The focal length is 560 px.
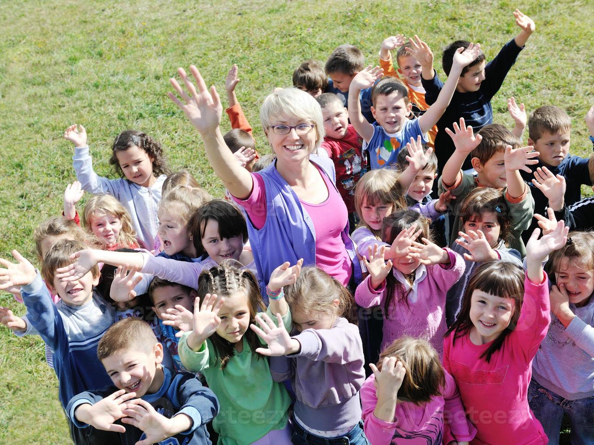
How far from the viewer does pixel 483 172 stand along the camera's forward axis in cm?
421

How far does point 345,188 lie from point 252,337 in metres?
2.17

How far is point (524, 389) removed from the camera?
9.98 feet

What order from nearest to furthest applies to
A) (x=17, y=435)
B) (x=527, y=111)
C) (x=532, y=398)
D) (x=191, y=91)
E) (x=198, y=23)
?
(x=191, y=91) < (x=532, y=398) < (x=17, y=435) < (x=527, y=111) < (x=198, y=23)

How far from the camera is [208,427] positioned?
329 centimetres

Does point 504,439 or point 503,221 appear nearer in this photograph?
point 504,439

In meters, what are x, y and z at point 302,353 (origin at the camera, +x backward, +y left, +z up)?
(-2.68, -0.03, -0.63)

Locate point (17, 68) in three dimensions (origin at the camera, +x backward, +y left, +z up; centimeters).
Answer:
(-995, 494, 273)

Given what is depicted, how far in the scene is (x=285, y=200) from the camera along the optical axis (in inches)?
124

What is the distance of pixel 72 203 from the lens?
14.8ft

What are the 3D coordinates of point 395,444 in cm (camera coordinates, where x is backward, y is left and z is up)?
(-291, -51, -115)

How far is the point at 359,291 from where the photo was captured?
10.6 feet

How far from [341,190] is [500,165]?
1.34 m

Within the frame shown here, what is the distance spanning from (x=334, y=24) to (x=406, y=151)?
6028 millimetres

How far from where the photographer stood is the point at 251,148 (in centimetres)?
500

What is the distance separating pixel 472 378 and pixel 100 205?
2.91 meters

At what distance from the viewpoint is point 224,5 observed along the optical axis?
11.1 meters

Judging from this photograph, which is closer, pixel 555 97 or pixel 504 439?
pixel 504 439

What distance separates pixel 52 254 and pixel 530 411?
2.91 meters

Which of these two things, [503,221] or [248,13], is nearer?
[503,221]

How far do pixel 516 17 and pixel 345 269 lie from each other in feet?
11.0

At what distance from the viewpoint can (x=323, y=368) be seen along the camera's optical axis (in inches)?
116

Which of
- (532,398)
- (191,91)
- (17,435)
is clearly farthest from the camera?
(17,435)
